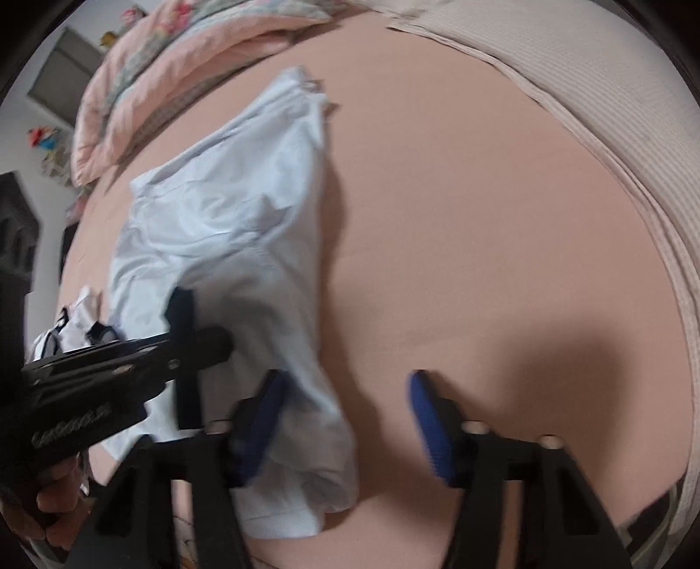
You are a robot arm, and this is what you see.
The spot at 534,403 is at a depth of 102 mm.
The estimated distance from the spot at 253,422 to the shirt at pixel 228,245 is 100 mm.
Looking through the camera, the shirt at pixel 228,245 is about 139 mm away.
